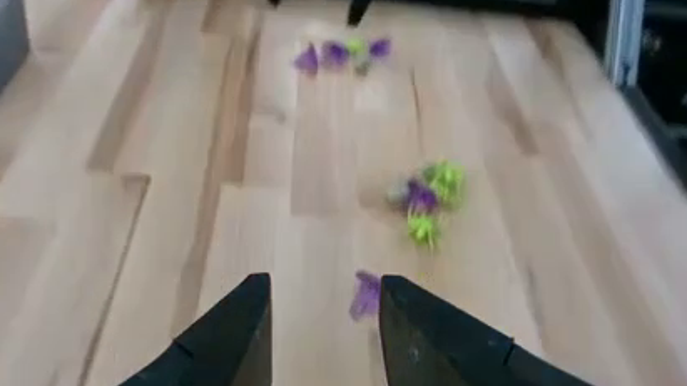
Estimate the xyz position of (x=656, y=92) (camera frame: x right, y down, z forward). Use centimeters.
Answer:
(33.1, -10.7, 62.2)

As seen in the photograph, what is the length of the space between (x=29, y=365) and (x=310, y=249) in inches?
6.04

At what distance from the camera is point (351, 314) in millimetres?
282

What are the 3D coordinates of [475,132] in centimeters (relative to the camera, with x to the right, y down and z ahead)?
(9.5, -4.4, 41.4)

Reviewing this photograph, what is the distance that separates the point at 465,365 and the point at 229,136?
1.032 ft

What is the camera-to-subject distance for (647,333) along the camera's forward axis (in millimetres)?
308

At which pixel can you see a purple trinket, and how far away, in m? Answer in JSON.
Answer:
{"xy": [366, 294], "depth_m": 0.293}

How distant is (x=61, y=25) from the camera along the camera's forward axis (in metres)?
0.430

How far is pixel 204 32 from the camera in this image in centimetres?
45.6

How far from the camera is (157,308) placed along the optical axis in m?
0.263

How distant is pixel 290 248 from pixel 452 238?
0.099 meters

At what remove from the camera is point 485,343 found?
0.077m

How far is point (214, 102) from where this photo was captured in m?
0.388

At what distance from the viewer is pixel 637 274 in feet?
1.112

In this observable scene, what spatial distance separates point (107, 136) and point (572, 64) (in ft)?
1.327

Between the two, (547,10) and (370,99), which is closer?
(370,99)

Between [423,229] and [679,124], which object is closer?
[423,229]

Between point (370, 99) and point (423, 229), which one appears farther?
point (370, 99)
